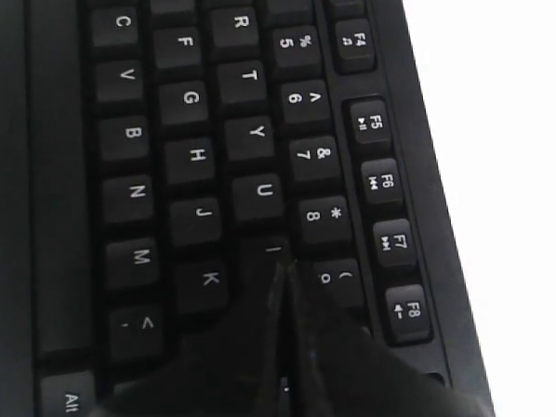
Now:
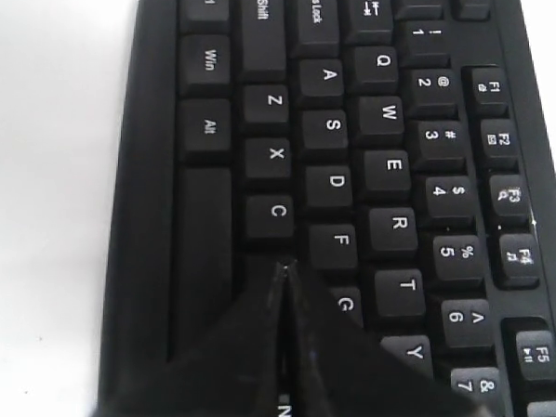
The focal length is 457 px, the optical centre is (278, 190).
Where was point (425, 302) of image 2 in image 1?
[269, 91]
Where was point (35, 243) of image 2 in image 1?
out of view
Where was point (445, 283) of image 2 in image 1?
[286, 71]
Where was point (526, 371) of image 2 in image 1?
[361, 137]
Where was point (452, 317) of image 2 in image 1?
[291, 98]
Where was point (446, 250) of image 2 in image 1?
[286, 41]
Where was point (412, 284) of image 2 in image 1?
[254, 74]
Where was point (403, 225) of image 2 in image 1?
[245, 23]
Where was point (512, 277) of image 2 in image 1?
[347, 58]
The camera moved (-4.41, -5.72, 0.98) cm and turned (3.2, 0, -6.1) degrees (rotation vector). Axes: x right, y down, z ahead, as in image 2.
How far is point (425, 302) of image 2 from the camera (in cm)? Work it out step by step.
Match in image 1: (269, 91)
Lens distortion: small
Corrected for the turn = (269, 91) rotated by (-3.2, 0, 6.1) degrees = (278, 117)
Parallax in y = 117 - 302 = -185 px
Pixels from centre = 117 - 190 = -73 px
Depth = (focal length * move down - pixels from centre * move ahead) / parallax = (457 * (-5.72) - (-73) * 0.98) / (-185) = (-2614.04 - (-71.54)) / (-185) = -2542.5 / (-185) = 13.7 cm
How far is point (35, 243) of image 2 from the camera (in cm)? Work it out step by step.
Match in image 1: out of view, so can't triangulate
Estimated depth ≈ 15.2 cm
